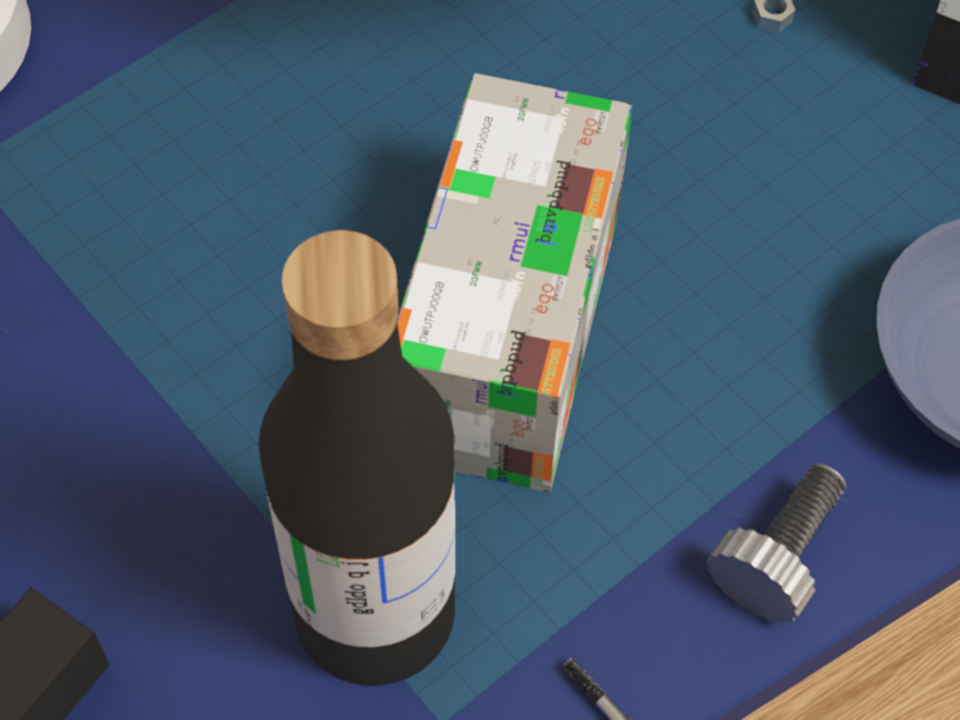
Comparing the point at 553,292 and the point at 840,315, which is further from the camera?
the point at 840,315

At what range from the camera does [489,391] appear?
2.122 feet

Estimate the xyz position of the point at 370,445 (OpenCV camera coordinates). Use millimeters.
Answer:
(-31, 25, 526)

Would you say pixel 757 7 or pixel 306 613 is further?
pixel 757 7

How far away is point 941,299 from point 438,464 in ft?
0.913

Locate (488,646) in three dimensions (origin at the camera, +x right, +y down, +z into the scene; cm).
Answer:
(0.3, 10.6, 67.5)

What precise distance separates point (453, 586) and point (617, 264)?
0.174 m

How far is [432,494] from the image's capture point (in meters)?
0.553

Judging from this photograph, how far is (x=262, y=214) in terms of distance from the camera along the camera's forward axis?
769 mm

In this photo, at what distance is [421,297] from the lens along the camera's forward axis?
2.155 feet

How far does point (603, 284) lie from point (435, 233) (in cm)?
10.8

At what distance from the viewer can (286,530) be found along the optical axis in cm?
57.2

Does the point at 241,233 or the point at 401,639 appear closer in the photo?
the point at 401,639

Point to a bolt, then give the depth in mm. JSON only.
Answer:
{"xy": [772, 556], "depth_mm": 653}

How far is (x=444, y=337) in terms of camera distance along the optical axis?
649 mm

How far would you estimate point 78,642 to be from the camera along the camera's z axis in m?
0.638

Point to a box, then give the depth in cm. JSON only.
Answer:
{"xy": [515, 270], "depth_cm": 66.3}

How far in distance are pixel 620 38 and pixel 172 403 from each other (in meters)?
0.262

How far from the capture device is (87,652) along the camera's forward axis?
645mm
